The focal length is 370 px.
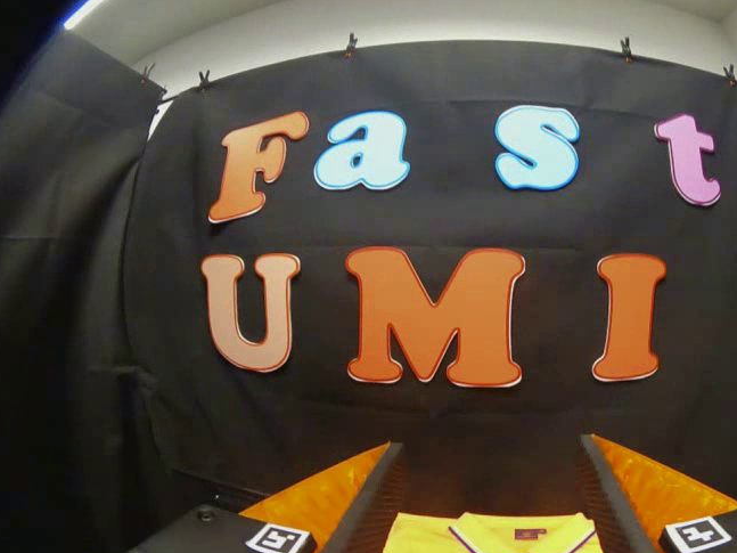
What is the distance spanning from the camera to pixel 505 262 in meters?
0.746

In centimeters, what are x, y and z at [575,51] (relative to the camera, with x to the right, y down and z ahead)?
(53.5, -80.1, 77.2)

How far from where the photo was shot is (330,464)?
0.844m

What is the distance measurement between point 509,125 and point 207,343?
104.6 cm

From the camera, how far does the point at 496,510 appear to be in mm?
704

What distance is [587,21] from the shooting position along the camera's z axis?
84.6 centimetres

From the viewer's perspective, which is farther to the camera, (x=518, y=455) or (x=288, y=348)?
(x=288, y=348)

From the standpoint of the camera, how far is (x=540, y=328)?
2.356 feet

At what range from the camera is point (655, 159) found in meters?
0.674

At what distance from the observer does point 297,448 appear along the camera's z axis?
876 mm

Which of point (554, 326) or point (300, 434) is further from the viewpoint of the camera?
point (300, 434)

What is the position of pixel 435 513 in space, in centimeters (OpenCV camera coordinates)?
(11.0, 69.7, 75.1)

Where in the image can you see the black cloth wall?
(463,407)

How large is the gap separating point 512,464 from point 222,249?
977mm

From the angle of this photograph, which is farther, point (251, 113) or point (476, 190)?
point (251, 113)

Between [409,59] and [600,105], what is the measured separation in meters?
0.567

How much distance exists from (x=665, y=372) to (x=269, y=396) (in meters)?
1.002

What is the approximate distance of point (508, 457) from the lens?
712 millimetres
